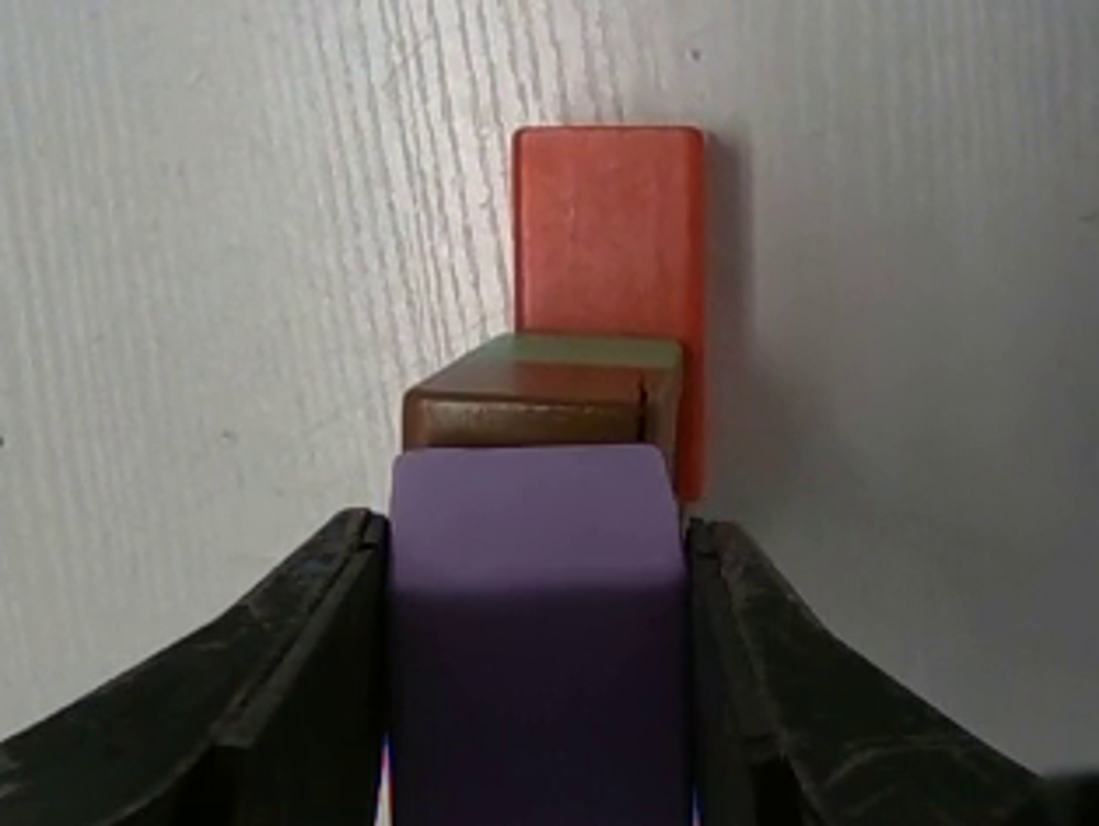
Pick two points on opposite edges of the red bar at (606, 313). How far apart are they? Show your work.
Physical span ≈ 3.0 cm
Endpoints: (516, 313), (705, 313)
Apparent span = 705 - 516 = 189 px
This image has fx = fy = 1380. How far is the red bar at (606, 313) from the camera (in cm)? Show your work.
Depth = focal length · physical span / apparent span = 1380 · 3.0 / 189 = 21.9 cm
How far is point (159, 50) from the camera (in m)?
0.246
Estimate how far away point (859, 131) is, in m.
0.234
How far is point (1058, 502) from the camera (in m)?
0.240
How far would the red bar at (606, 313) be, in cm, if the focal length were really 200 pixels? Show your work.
Depth = focal length · physical span / apparent span = 200 · 3.0 / 189 = 3.2 cm
